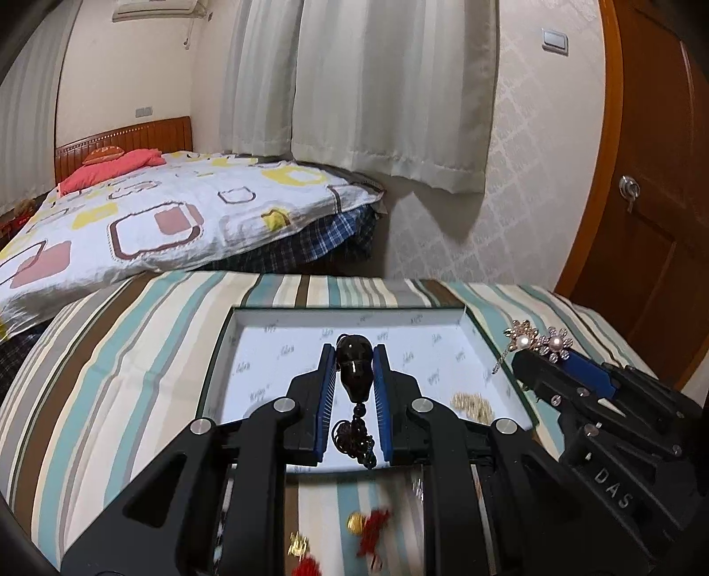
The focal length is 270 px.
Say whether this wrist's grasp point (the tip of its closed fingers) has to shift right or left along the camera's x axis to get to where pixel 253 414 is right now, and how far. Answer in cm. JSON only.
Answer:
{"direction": "left", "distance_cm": 3.0}

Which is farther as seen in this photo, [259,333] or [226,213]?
[226,213]

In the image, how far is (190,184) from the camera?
0.830 metres

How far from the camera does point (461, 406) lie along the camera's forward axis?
0.859ft

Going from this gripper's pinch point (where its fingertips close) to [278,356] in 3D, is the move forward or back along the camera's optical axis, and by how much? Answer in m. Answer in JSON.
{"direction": "forward", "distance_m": 0.182}

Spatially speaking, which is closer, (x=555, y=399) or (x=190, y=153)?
(x=555, y=399)

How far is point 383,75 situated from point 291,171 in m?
0.522

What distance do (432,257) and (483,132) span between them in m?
0.501

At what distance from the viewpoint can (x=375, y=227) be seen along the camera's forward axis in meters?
1.106

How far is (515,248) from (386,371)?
0.872 m

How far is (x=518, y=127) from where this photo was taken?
0.618 metres

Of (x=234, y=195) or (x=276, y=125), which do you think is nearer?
(x=234, y=195)

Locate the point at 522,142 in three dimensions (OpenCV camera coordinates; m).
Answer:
(0.511, -0.437, 0.633)

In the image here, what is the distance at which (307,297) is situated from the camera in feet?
1.363

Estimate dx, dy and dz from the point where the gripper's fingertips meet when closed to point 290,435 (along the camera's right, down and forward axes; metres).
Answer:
(-0.018, 0.009, -0.062)

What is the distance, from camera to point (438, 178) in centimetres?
77.2

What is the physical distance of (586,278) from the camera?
2.098 ft

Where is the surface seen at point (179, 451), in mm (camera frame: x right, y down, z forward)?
(-47, 45, 52)

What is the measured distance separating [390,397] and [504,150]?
87.9 cm

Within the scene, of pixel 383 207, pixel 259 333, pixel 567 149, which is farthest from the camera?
pixel 383 207

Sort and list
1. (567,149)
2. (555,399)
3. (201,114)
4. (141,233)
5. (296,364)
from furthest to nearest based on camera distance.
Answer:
(201,114) → (567,149) → (141,233) → (296,364) → (555,399)

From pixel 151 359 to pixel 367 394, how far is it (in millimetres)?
306

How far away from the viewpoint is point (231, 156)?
1.417 meters

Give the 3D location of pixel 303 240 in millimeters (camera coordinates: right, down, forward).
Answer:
(-160, -142, 837)

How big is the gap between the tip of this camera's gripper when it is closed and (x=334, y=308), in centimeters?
22.5

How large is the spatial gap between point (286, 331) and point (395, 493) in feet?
0.785

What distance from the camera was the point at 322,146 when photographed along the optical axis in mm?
994
